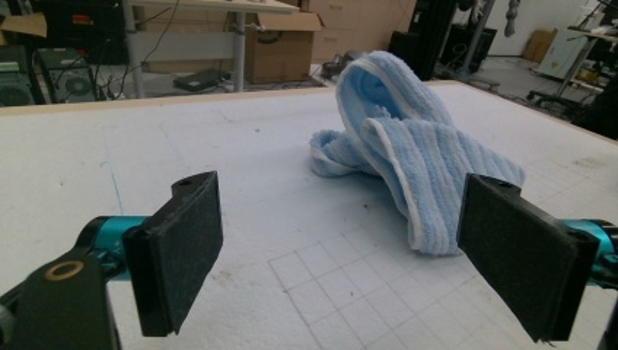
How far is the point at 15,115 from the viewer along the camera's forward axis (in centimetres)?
30.4

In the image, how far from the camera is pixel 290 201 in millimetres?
252

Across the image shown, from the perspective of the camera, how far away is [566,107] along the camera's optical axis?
3.016 metres

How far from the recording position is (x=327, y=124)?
15.45 inches

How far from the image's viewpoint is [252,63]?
236.2 cm

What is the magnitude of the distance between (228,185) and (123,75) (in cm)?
184.5

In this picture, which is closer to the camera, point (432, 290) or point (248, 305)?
point (248, 305)

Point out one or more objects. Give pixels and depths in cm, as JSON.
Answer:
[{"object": "towel", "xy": [408, 153], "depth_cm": 22.4}]

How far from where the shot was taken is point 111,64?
6.227 feet

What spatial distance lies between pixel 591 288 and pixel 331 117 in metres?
0.299

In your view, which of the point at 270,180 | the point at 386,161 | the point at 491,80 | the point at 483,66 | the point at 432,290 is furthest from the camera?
the point at 483,66

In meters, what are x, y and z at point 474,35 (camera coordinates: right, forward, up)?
(1.696, 3.224, 1.430)

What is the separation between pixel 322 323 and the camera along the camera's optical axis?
169 mm

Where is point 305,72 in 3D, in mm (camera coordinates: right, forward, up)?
(-32, 2615, 850)

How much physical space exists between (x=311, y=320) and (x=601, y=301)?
0.199 m

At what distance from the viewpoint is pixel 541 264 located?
0.067 metres

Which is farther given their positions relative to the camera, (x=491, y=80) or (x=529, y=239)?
(x=491, y=80)

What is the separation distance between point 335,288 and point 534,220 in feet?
0.449
